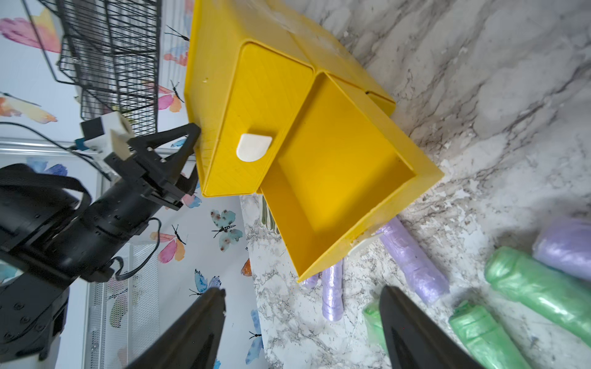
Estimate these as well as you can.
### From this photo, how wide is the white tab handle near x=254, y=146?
33 mm

